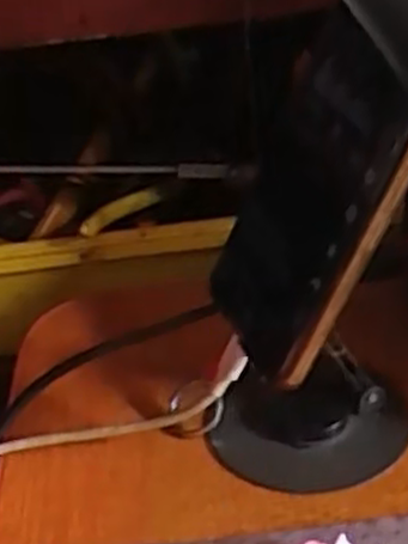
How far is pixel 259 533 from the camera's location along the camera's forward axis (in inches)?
12.77

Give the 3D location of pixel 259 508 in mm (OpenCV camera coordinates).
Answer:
(21, 89, 338)

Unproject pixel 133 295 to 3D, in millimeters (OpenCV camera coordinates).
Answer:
(-37, 13, 478)

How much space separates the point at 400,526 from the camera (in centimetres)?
31.8

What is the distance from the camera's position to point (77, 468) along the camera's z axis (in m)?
0.37

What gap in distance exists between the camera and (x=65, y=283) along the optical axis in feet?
1.66

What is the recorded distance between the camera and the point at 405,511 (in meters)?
0.33

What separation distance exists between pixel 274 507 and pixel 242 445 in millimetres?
36

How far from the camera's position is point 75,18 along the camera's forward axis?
39.8 cm

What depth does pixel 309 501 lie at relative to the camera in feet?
1.10

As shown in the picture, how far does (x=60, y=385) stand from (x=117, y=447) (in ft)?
0.15

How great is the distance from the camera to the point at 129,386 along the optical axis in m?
0.41

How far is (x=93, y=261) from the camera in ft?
1.63

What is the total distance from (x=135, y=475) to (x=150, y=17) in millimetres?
200

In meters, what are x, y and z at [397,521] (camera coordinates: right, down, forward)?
(0.069, 0.089, 0.319)
